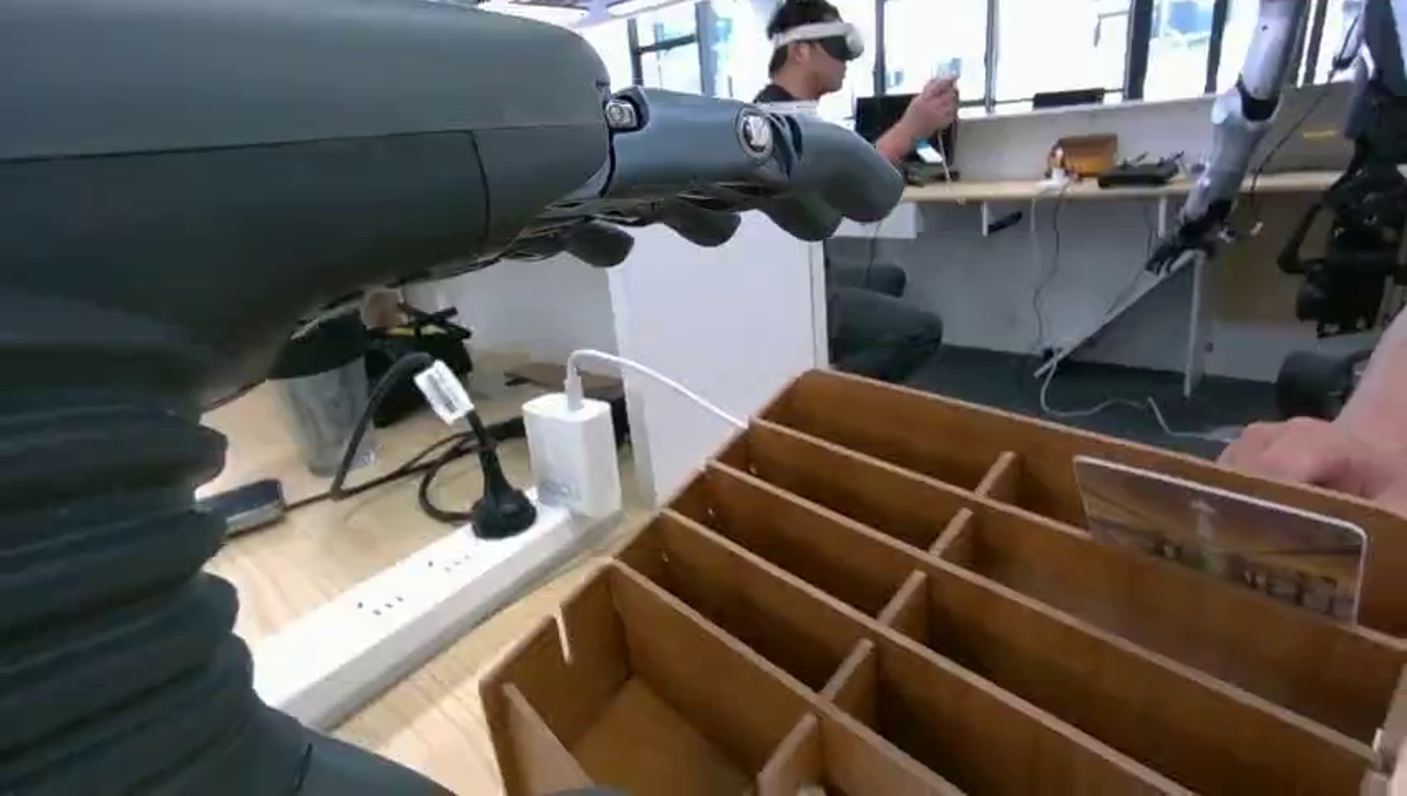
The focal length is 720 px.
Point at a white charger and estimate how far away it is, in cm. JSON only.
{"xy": [569, 453], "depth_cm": 40.8}
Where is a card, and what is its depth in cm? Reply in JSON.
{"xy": [1220, 534], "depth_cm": 15.8}
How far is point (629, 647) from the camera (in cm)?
26.7
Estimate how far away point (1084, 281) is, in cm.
241.9
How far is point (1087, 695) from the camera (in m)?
0.18
